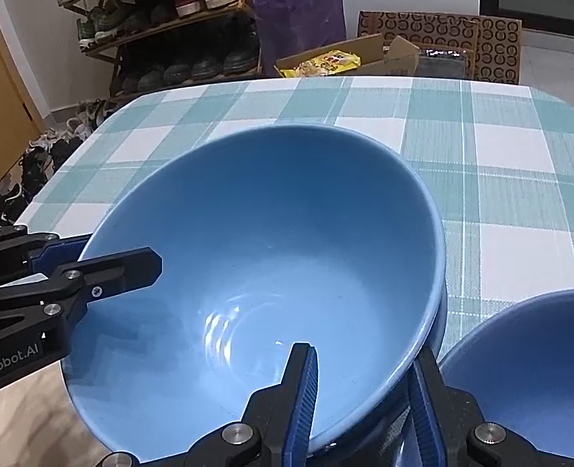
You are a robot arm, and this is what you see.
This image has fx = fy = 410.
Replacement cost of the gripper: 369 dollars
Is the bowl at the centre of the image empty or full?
The bowl at the centre is empty.
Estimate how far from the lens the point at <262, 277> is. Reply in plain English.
The distance from the camera to the point at <262, 277> is 0.229 m.
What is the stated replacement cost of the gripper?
The stated replacement cost of the gripper is 369 dollars.
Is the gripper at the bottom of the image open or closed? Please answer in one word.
Open
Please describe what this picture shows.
Black robotic gripper fingers are positioned around the rim of a tilted blue bowl on a table with a checked covering, with another blue bowl to the right and shoes on a rack in the background.
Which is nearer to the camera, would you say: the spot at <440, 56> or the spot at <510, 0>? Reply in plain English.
Comparing the spot at <440, 56> and the spot at <510, 0>, the smaller distance from the camera belongs to the spot at <440, 56>.
